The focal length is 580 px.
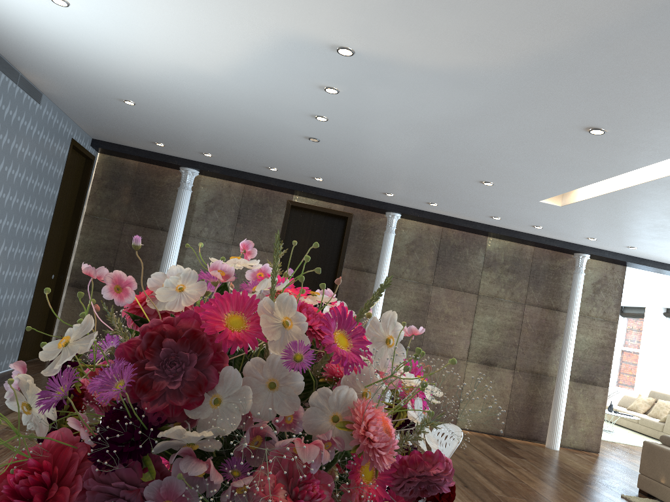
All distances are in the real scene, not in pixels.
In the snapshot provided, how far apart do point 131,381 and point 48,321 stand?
26.4 ft

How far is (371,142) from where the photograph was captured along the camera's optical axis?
17.9ft

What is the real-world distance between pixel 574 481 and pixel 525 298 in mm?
2943

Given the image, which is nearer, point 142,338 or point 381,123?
point 142,338

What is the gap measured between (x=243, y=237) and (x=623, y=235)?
5.07m

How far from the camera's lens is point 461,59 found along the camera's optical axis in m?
3.45

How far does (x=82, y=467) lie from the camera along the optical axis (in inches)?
23.0

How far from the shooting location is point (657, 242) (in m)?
7.35

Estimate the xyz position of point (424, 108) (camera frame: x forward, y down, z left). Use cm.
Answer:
(436, -107, -67)

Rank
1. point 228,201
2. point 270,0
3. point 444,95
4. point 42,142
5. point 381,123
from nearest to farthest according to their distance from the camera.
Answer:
point 270,0
point 444,95
point 381,123
point 42,142
point 228,201

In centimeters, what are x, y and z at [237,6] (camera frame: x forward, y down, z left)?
(334, -141, 56)

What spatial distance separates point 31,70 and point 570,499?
6562 millimetres

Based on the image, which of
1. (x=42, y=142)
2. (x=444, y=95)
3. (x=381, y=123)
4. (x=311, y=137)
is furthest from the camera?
(x=42, y=142)

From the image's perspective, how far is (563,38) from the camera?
3.00 m

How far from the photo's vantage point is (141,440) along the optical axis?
56 centimetres

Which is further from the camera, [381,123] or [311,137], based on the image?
[311,137]

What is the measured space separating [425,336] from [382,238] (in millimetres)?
1575

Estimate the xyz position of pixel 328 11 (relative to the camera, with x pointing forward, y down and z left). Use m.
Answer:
(3.20, -1.32, 0.04)

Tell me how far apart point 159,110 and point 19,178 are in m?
1.59

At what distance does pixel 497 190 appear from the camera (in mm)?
6344

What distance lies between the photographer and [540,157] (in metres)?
4.97

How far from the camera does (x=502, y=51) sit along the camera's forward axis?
3261mm

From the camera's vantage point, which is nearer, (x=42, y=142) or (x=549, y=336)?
(x=42, y=142)
